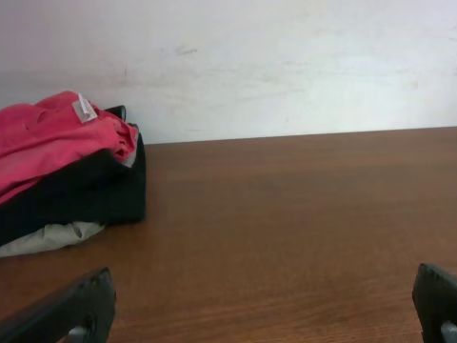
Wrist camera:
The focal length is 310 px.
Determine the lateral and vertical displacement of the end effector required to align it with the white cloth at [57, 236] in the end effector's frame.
Left: 23.0 cm; down: 14.0 cm
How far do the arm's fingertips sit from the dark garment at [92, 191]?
Around 35.6 cm
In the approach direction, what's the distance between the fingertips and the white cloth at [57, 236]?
Around 20.0 cm
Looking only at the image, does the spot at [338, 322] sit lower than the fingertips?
Yes
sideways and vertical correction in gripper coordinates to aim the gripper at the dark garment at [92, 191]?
Left: 21.5 cm; down: 11.7 cm
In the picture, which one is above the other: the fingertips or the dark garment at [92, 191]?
The dark garment at [92, 191]
